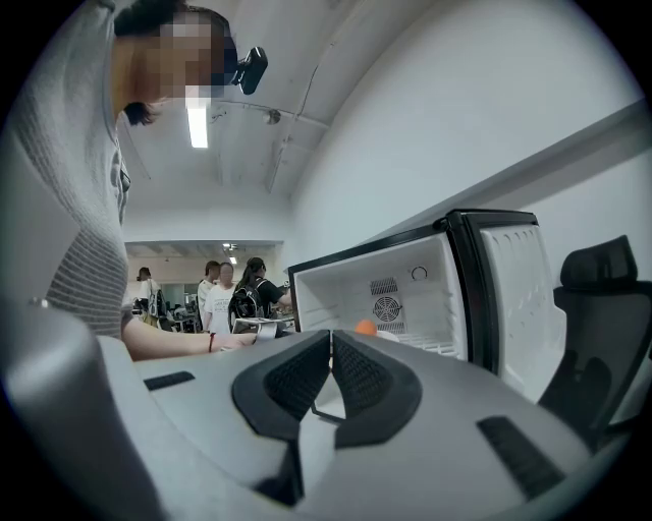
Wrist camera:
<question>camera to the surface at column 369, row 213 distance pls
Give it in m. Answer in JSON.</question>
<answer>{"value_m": 1.23}</answer>
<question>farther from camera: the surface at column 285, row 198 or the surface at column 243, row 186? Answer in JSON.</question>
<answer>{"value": "surface at column 285, row 198"}</answer>
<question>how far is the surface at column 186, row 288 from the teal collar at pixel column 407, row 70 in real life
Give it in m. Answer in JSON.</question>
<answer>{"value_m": null}</answer>
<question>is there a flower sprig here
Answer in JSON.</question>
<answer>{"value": false}</answer>
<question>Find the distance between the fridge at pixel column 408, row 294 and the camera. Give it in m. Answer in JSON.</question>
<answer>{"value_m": 0.45}</answer>
